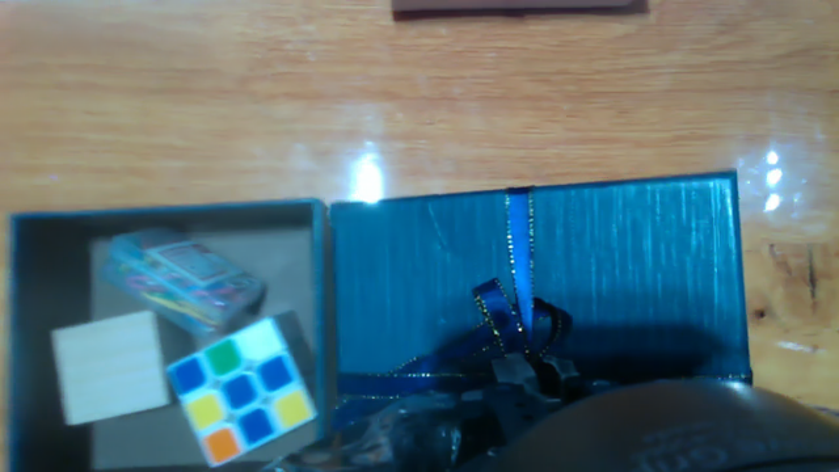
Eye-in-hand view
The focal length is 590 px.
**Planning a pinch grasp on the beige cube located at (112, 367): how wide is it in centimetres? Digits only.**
5.1

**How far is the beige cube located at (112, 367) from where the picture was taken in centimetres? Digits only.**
29.6

